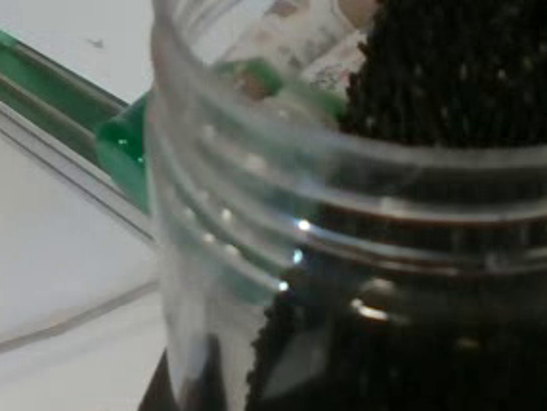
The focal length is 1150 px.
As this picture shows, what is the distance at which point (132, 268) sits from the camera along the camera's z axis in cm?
80.2

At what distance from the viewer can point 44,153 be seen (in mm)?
843

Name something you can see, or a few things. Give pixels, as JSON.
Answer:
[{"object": "jar", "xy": [448, 220]}]

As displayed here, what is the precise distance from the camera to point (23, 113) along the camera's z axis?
2.731ft

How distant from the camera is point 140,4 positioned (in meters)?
0.506

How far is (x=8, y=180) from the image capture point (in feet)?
2.918

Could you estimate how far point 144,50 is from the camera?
1.769 feet

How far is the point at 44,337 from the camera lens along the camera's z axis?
0.782 meters

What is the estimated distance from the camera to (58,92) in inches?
32.91
